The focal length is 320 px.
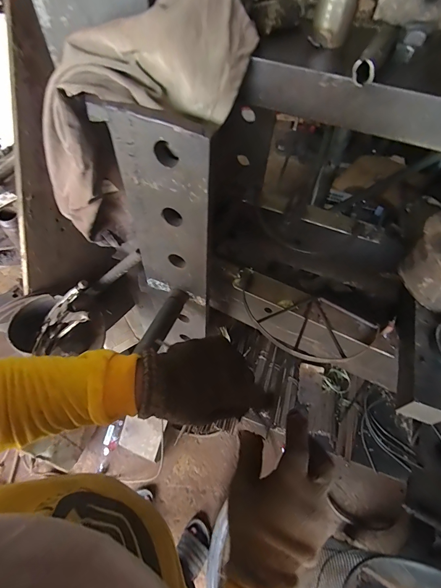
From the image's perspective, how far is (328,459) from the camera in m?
0.32

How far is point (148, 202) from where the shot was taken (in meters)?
0.43

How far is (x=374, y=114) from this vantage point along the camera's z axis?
0.32 m

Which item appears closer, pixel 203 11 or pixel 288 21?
pixel 203 11

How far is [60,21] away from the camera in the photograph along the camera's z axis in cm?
36.3

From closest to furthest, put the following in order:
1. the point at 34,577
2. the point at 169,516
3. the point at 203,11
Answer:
1. the point at 34,577
2. the point at 203,11
3. the point at 169,516

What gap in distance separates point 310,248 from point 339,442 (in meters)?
0.61

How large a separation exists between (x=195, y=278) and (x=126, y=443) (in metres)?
0.93

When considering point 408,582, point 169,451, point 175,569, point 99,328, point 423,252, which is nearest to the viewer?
point 175,569

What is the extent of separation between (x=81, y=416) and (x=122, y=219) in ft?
1.14

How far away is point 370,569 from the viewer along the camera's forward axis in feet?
3.13

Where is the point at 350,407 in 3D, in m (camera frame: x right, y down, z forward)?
(0.405, 0.352, 0.985)

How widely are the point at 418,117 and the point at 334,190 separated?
1.66 m

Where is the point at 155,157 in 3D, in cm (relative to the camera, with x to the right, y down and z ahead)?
(-7.5, -15.9, 36.7)

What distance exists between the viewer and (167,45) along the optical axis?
30.4 cm

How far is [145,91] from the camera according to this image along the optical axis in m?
0.33

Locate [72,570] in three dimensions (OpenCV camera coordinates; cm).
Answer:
(-9.3, 17.5, 20.0)

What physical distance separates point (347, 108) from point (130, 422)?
46.03 inches

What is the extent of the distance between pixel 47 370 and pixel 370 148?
8.443ft

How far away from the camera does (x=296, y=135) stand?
7.453 ft

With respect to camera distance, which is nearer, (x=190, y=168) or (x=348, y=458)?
(x=190, y=168)

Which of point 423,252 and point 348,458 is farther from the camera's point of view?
point 348,458

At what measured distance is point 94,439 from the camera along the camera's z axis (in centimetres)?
123.8
